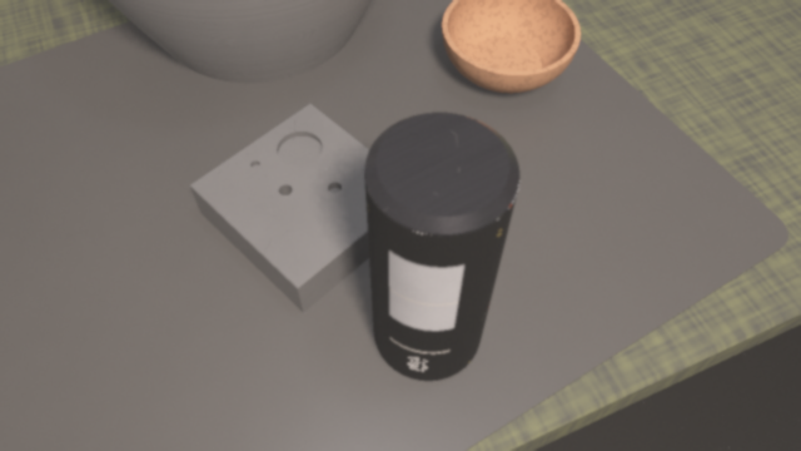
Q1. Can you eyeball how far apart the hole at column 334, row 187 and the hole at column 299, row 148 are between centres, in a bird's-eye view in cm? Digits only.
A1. 3.4

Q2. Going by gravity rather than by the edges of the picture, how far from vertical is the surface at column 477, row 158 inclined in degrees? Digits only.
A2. 90

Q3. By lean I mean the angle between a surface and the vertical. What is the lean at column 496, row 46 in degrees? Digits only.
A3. 90

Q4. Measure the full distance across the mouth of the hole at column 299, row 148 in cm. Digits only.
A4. 2.5

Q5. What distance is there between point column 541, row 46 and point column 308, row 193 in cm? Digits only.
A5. 19.5

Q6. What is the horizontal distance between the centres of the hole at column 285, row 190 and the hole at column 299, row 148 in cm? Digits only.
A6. 2.9

